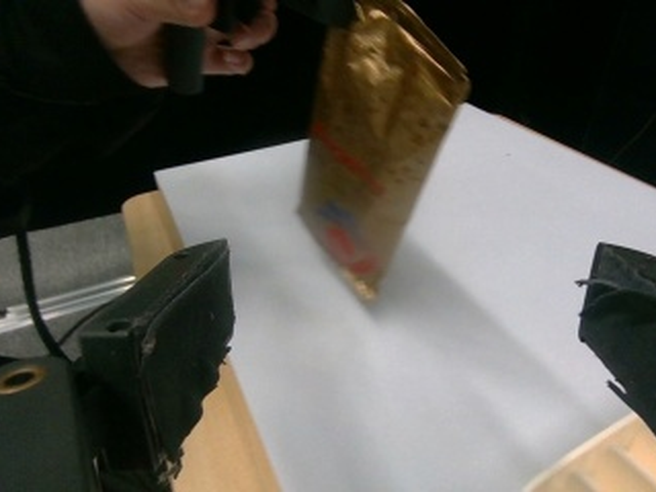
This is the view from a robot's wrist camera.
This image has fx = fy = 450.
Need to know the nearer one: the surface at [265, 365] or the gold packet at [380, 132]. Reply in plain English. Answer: The gold packet at [380, 132] is nearer the lens.
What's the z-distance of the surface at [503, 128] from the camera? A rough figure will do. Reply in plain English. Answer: It's roughly 635 millimetres from the lens.
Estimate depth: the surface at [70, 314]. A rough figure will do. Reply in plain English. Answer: Its depth is about 1272 millimetres.
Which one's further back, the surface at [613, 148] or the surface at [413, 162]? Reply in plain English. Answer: Farther: the surface at [613, 148]
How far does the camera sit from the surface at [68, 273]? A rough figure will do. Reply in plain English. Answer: 1415 millimetres.
